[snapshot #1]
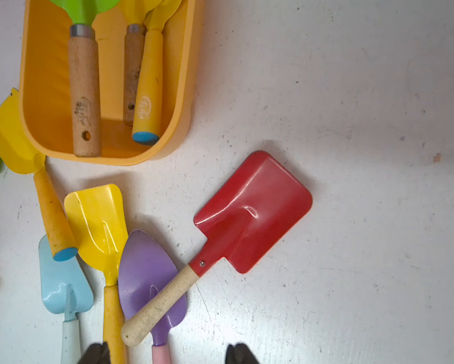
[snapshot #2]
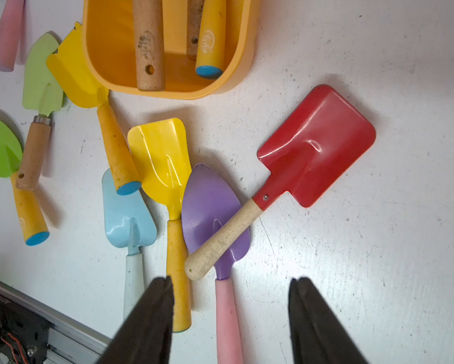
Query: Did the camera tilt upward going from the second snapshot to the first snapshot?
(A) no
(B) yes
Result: B
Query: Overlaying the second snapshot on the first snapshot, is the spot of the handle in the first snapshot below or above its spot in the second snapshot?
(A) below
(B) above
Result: A
